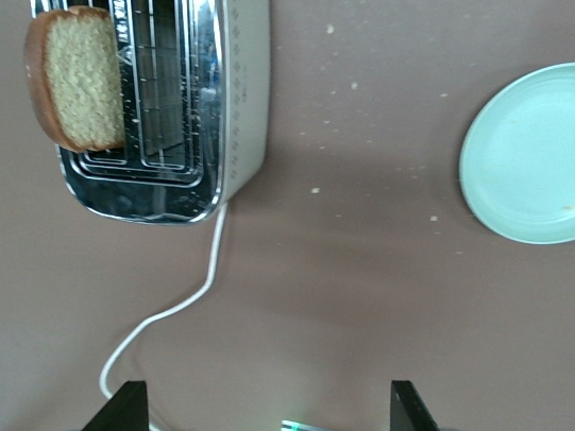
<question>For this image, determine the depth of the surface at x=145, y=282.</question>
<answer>Depth: 62 centimeters.</answer>
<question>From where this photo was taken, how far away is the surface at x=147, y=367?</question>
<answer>Somewhere near 68 centimeters.</answer>
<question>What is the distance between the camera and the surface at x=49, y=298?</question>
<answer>It's about 66 centimeters away.</answer>
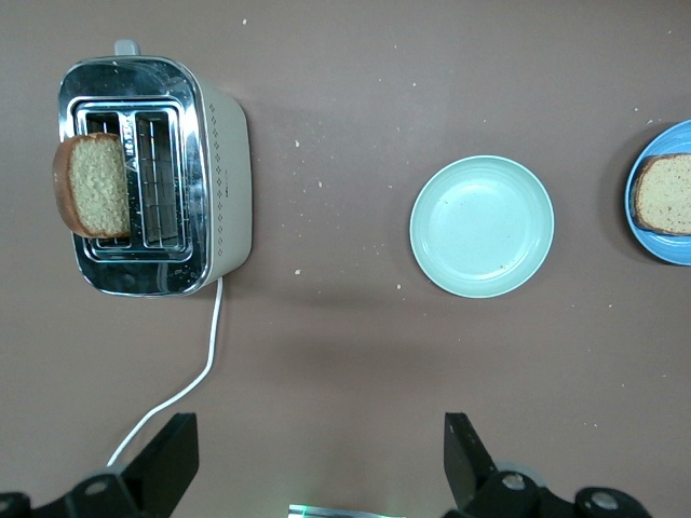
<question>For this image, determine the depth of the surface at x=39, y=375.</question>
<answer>Depth: 68 centimeters.</answer>
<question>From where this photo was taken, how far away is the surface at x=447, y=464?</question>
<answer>Somewhere near 15 centimeters.</answer>
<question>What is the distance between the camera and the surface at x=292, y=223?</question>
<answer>It's about 61 centimeters away.</answer>
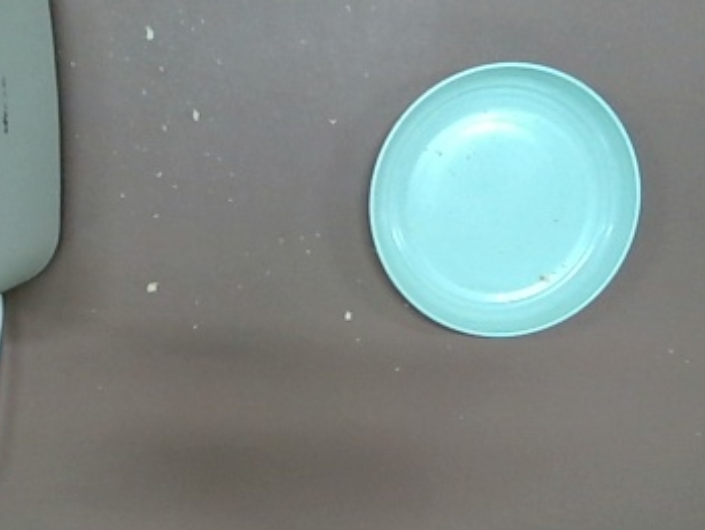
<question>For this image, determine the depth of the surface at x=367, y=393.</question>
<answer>Depth: 62 centimeters.</answer>
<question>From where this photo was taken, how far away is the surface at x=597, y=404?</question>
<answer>Somewhere near 63 centimeters.</answer>
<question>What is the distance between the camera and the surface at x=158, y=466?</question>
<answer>It's about 61 centimeters away.</answer>
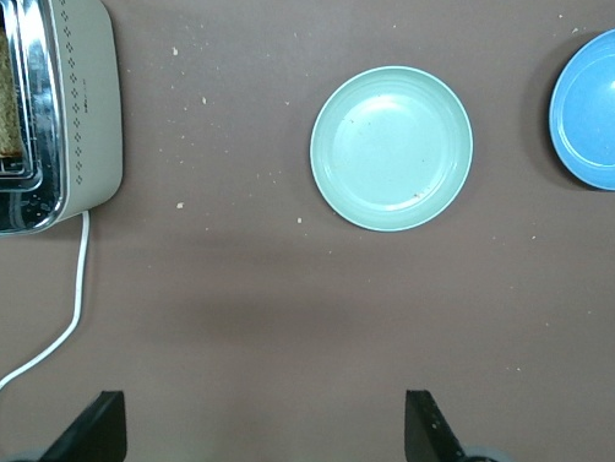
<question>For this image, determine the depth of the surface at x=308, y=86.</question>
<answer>Depth: 57 centimeters.</answer>
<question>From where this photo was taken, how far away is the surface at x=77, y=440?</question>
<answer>Somewhere near 12 centimeters.</answer>
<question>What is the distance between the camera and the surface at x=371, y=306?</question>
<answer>It's about 64 centimeters away.</answer>
